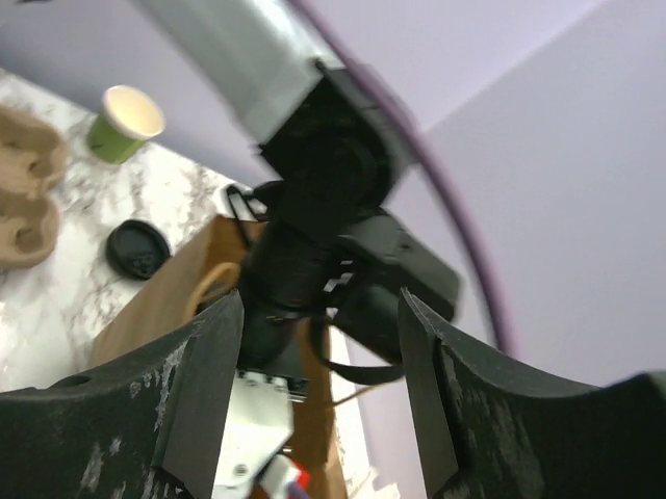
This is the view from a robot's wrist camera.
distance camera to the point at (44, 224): 48 cm
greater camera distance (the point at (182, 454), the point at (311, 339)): The point at (311, 339)
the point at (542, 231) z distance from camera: 71 cm
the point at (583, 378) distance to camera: 62 cm
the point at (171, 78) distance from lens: 70 cm
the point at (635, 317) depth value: 60 cm
